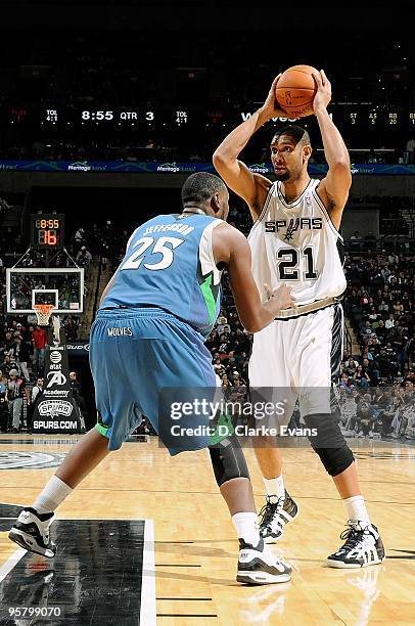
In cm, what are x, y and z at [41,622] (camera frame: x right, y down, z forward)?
(-53, 99, 274)

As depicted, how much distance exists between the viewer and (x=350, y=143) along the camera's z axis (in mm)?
27953

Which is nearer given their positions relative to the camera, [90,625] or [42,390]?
[90,625]

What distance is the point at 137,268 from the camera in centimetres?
356

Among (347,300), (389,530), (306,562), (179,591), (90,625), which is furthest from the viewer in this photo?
(347,300)

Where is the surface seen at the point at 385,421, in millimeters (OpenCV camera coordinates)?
(3253, 1985, 15648)

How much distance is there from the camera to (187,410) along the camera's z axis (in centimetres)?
332

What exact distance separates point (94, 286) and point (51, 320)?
285 inches

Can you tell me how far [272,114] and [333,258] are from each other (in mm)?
822

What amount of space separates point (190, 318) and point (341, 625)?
1.31 metres

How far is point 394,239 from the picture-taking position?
27656 mm

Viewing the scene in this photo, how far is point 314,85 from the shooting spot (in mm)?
4512

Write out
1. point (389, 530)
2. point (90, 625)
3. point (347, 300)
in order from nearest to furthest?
point (90, 625) < point (389, 530) < point (347, 300)

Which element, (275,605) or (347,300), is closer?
(275,605)

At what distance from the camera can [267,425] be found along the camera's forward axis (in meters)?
4.51

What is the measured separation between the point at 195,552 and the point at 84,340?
1713cm

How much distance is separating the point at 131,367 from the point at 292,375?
124 cm

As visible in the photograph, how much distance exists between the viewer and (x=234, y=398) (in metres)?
15.6

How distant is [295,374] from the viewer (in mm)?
4375

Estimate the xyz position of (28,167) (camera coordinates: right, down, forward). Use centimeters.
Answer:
(-572, -464, 2734)

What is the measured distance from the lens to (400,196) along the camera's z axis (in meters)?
29.5

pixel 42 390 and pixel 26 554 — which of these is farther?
pixel 42 390

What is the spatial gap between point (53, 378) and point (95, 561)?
12.9m
